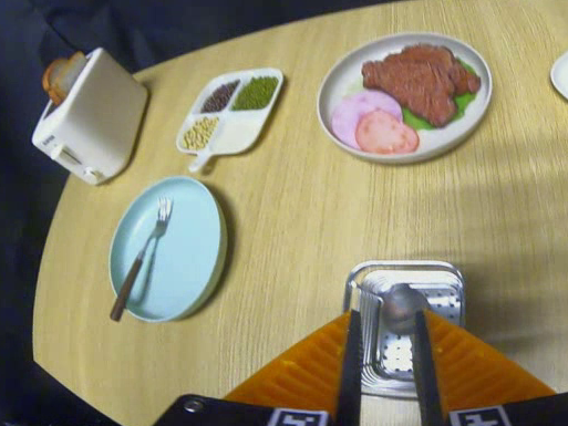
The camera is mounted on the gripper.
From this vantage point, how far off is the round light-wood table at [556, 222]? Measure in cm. Approximately 25.7 cm.
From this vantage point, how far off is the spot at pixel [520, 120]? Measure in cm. Approximately 30.9 cm.
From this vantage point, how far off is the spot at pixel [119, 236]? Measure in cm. Approximately 48.5 cm.
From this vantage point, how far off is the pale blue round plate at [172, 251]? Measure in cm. Approximately 45.5 cm.
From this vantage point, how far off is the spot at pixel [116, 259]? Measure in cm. Approximately 47.7 cm.
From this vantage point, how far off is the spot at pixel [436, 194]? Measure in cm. Approximately 32.5 cm.
